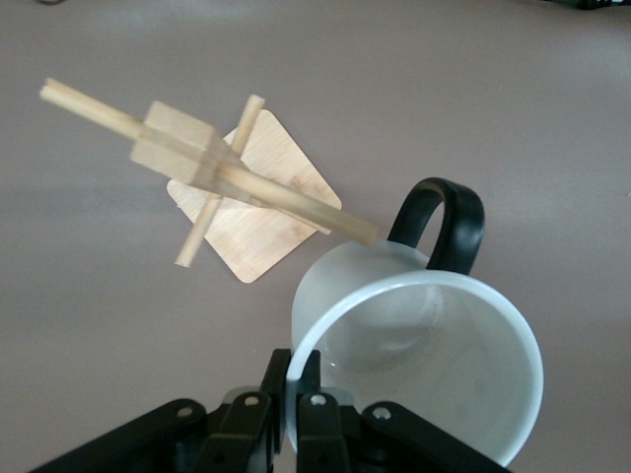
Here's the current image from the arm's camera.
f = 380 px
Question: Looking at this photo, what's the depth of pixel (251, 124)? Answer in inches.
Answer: 10.1

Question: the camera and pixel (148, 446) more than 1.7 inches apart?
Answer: Yep

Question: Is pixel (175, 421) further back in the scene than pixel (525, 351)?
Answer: Nope

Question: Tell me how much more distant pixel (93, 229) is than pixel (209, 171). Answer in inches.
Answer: 12.2

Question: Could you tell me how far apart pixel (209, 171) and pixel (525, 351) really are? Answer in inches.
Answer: 5.6

